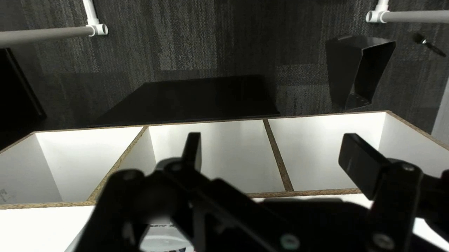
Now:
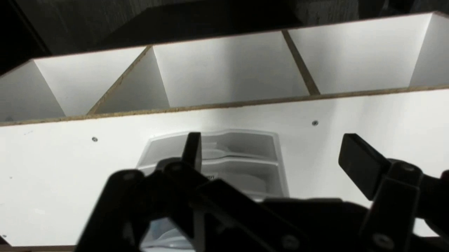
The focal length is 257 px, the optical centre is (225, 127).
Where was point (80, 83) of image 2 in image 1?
[76, 156]
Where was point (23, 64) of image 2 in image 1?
[25, 138]
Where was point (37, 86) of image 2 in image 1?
[33, 158]
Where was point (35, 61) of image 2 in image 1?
[36, 134]
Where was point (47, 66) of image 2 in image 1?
[47, 140]
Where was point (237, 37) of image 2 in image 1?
[225, 123]
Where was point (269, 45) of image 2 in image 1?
[252, 131]
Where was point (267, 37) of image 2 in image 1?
[251, 125]
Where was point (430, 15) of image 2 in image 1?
[384, 114]
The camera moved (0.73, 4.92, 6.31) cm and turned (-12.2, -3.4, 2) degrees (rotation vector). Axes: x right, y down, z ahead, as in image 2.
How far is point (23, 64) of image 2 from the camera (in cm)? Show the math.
In image 1: (25, 138)
Lens distortion: small
Without the rotation = (25, 138) rotated by (12.2, 3.4, -2) degrees = (46, 90)
Shift in y = 90 - 64 = 26 px
Pixels from centre = 90 - 127 = -37 px
Depth = (focal length * move down - pixels from centre * move ahead) / shift = (257 * 4.92 - (-37) * 6.31) / 26 = (1264.44 - (-233.47)) / 26 = 1497.91 / 26 = 57.6 cm
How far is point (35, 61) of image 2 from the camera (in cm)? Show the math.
In image 1: (36, 134)
Lens distortion: small
Without the rotation = (36, 134) rotated by (12.2, 3.4, -2) degrees = (56, 86)
Shift in y = 86 - 61 = 25 px
Pixels from centre = 86 - 127 = -41 px
Depth = (focal length * move down - pixels from centre * move ahead) / shift = (257 * 4.92 - (-41) * 6.31) / 25 = (1264.44 - (-258.71)) / 25 = 1523.15 / 25 = 60.9 cm
